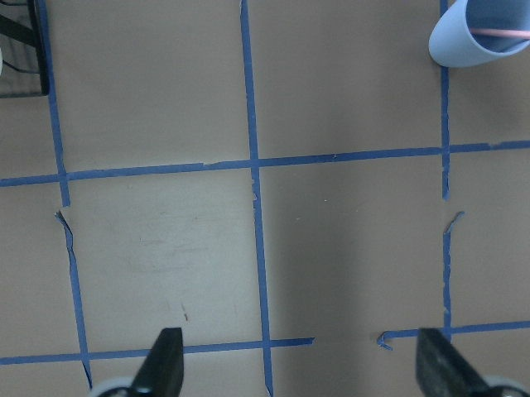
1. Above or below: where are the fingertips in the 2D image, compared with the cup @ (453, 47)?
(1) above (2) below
2
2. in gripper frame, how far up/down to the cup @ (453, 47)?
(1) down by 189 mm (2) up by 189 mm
2
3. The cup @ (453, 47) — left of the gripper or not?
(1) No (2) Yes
1
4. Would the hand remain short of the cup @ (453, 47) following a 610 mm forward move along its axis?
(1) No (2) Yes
1
